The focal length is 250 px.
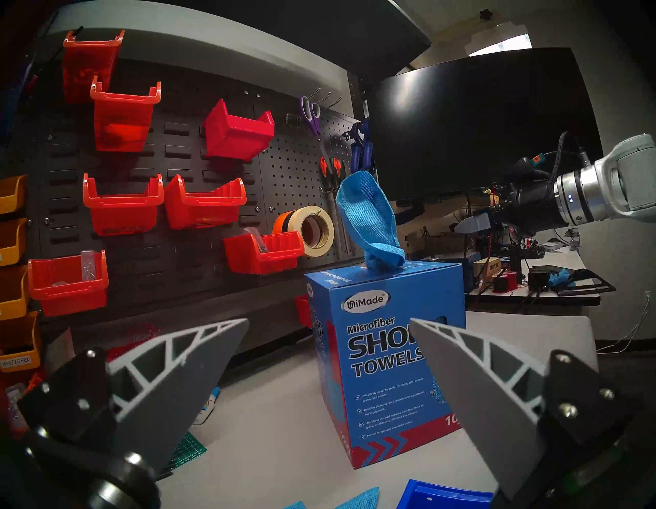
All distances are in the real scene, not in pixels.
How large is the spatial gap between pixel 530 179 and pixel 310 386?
21.29 inches

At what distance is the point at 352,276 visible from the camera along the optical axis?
33.2 cm

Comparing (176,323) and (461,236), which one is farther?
(461,236)

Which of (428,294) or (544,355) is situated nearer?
(428,294)

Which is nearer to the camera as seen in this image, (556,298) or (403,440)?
(403,440)

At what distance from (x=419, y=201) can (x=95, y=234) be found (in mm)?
858

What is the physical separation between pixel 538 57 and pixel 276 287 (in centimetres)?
91.2

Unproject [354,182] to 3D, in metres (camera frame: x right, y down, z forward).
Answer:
(0.035, -0.093, 0.313)

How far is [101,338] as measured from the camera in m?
0.37

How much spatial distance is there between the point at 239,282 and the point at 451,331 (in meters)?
0.53

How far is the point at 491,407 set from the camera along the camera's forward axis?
0.197ft

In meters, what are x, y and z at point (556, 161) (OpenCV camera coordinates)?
(0.305, -0.126, 0.276)

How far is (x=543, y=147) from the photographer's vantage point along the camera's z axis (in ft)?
1.71

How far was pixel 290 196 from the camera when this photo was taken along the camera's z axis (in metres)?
0.67

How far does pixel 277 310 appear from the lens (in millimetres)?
597

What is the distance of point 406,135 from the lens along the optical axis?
2.189 feet

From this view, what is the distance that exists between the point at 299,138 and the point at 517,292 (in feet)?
3.10

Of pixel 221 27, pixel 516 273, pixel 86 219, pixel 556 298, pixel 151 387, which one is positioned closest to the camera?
pixel 151 387

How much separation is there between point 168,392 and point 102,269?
315 millimetres

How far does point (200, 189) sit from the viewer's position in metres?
0.51

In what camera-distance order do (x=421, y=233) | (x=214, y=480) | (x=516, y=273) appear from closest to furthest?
1. (x=214, y=480)
2. (x=516, y=273)
3. (x=421, y=233)

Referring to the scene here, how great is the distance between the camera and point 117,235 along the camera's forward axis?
39.8cm

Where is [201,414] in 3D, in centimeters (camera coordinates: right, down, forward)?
(-22.7, 28.7, 40.6)
